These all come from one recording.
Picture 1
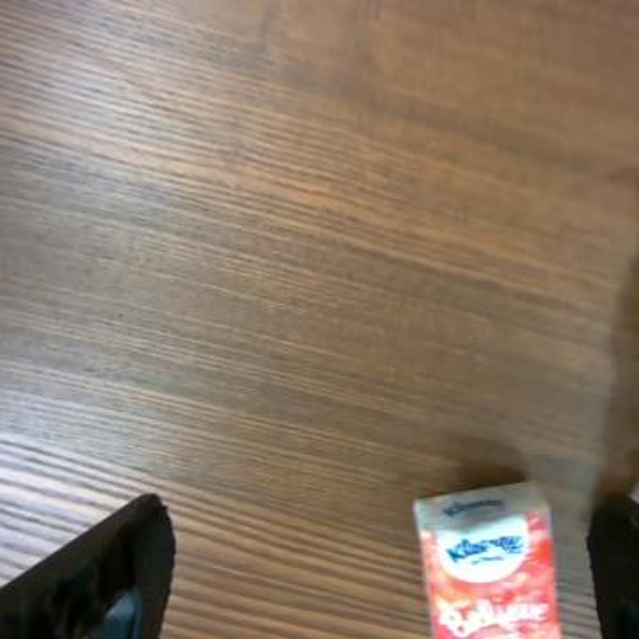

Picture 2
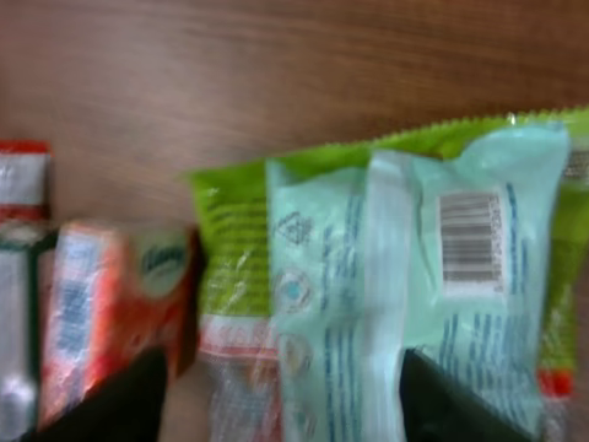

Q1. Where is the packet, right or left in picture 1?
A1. right

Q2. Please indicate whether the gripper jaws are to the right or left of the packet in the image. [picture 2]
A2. right

